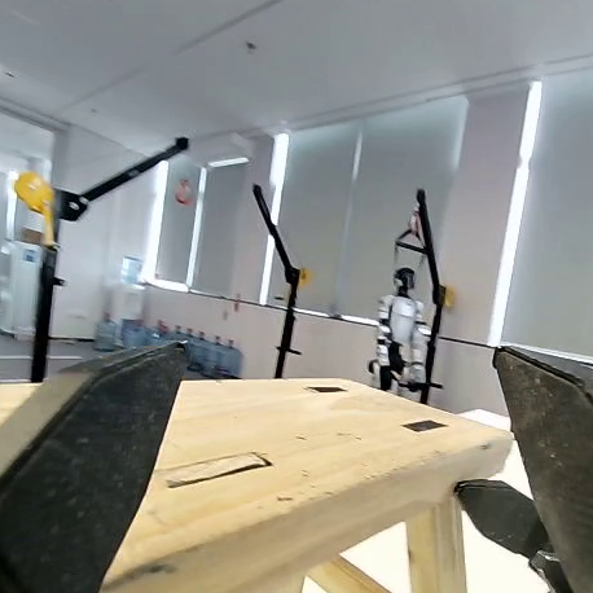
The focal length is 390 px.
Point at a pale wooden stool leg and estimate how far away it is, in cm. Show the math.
Pixel: (435, 530)
Edges: (409, 554), (462, 550)
Size in pixels = sqrt((462 - 409)**2 + (554 - 550)**2) = 53 px
Physical size ~ 3.2 cm
Depth = focal length * physical size / size in pixels = 390 * 3.2 / 53 = 23.5 cm
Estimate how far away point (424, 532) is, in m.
0.231
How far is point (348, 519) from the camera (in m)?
0.147
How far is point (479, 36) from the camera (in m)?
2.067
